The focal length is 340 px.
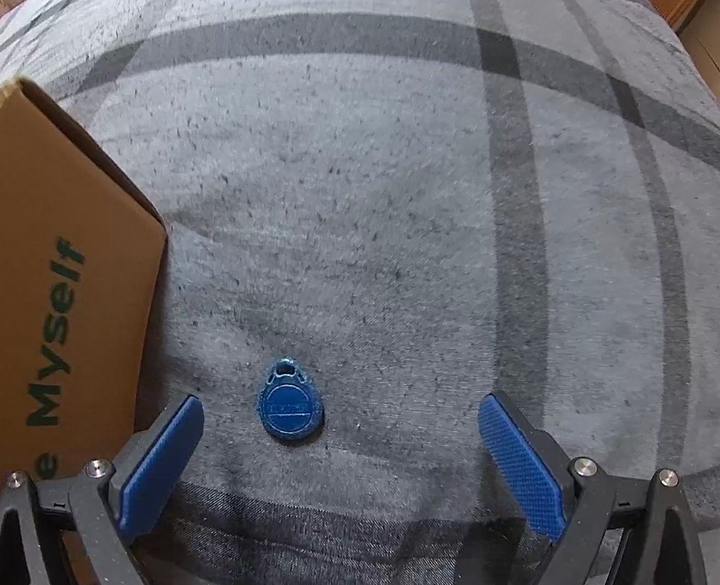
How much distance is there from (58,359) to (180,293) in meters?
0.069

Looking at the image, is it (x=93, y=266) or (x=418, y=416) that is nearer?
(x=93, y=266)

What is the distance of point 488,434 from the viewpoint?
10.5 centimetres

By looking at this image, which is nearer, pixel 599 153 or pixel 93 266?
pixel 93 266

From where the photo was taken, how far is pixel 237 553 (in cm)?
11.6

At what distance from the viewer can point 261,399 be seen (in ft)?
0.433

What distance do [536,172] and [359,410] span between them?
148mm

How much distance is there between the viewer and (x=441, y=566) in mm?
115

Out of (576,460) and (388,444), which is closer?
(576,460)

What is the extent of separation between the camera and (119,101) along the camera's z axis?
0.565 feet

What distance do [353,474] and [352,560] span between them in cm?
4.4

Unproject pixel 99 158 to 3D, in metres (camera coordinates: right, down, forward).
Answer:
(-0.096, -0.051, 0.093)

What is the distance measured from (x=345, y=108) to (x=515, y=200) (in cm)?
10.1

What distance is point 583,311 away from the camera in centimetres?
14.0

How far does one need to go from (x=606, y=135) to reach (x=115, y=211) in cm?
27.6

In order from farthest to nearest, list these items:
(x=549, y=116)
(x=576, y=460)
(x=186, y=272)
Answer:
(x=549, y=116) > (x=186, y=272) > (x=576, y=460)

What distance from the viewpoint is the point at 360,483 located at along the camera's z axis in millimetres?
126

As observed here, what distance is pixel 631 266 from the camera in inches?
5.70

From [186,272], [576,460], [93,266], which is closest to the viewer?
[576,460]

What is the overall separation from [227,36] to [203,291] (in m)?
0.192

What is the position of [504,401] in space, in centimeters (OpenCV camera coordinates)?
(4.8, 3.6, 10.2)

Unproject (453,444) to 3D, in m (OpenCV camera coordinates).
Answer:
(0.039, 0.063, 0.129)

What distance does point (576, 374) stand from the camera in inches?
5.22
